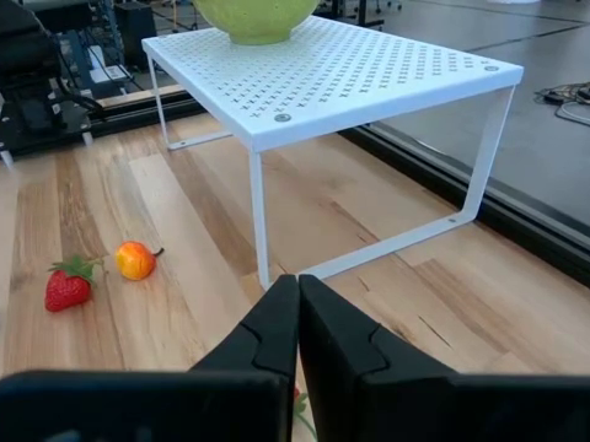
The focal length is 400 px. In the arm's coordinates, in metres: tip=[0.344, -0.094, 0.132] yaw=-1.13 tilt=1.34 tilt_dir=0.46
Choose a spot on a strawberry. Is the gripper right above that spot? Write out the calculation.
Strawberry: pixel (69, 283)
Spot straight below the gripper: below the image
Gap right in the image ≈ -0.169 m
Gap up in the image ≈ 0.144 m
Image right, in the arm's axes = (cos(yaw), sin(yaw)) = (cos(-1.13), sin(-1.13)) = (0.427, -0.904)
Image up, in the arm's axes = (-sin(yaw), cos(yaw)) = (0.904, 0.427)
Move = gap right · image right + gap up · image up = -0.169 · (0.427, -0.904) + 0.144 · (0.904, 0.427) = (0.058, 0.214) m
New position = tip + move = (0.344, -0.094) + (0.058, 0.214) = (0.402, 0.120) m
Distance to move = √(0.058² + 0.214²) = 0.222 m
Lined up (within 0.02 m)? 0.222 ≥ 0.02, so no
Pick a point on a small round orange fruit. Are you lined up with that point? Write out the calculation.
Small round orange fruit: pixel (134, 258)
Spot straight below the gripper: below the image
Gap right in the image ≈ -0.126 m
Gap up in the image ≈ 0.172 m
Image right, in the arm's axes = (cos(yaw), sin(yaw)) = (cos(-1.13), sin(-1.13)) = (0.427, -0.904)
Image up, in the arm's axes = (-sin(yaw), cos(yaw)) = (0.904, 0.427)
Move = gap right · image right + gap up · image up = -0.126 · (0.427, -0.904) + 0.172 · (0.904, 0.427) = (0.102, 0.187) m
New position = tip + move = (0.344, -0.094) + (0.102, 0.187) = (0.446, 0.093) m
Distance to move = √(0.102² + 0.187²) = 0.213 m
Lined up (within 0.02 m)? 0.213 ≥ 0.02, so no
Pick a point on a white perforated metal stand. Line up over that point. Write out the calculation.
White perforated metal stand: pixel (296, 90)
Spot straight below the gripper: below the image
Gap right in the image ≈ 0.012 m
Gap up in the image ≈ 0.204 m
Image right, in the arm's axes = (cos(yaw), sin(yaw)) = (cos(-1.13), sin(-1.13)) = (0.427, -0.904)
Image up, in the arm's axes = (-sin(yaw), cos(yaw)) = (0.904, 0.427)
Move = gap right · image right + gap up · image up = 0.012 · (0.427, -0.904) + 0.204 · (0.904, 0.427) = (0.190, 0.076) m
New position = tip + move = (0.344, -0.094) + (0.190, 0.076) = (0.534, -0.018) m
Distance to move = √(0.190² + 0.076²) = 0.205 m
Lined up to begin with (within 0.02 m)? 0.205 ≥ 0.02, so no
